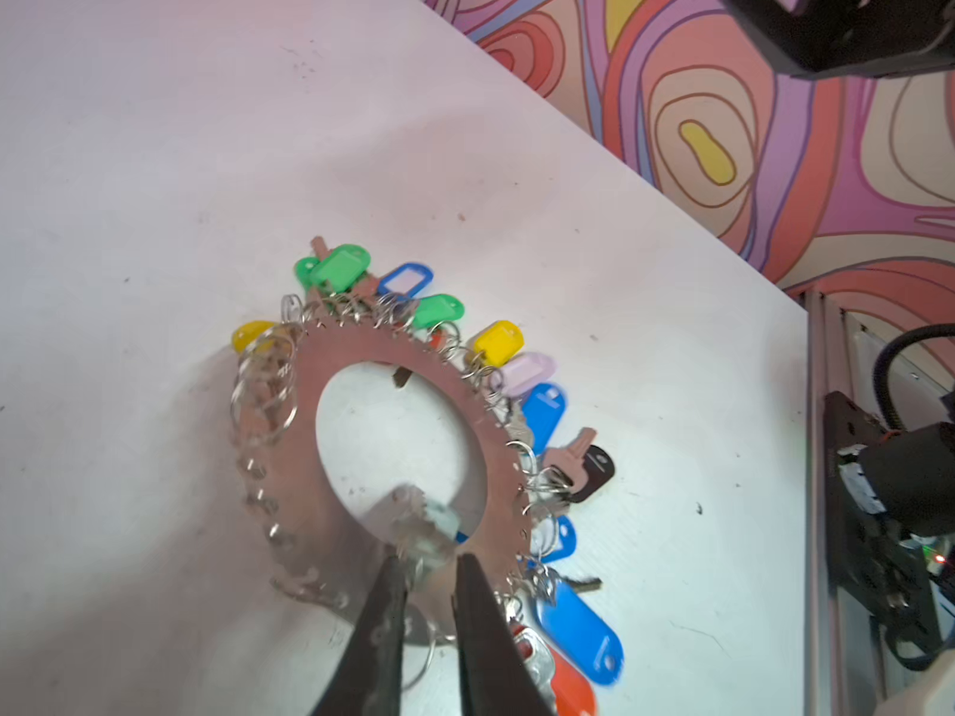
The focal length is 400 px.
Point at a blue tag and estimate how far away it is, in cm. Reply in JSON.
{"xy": [572, 625], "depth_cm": 18.4}
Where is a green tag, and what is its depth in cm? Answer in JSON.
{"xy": [345, 264], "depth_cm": 24.5}
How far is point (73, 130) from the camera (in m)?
0.234
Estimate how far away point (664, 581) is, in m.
0.215
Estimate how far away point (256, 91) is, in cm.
31.8
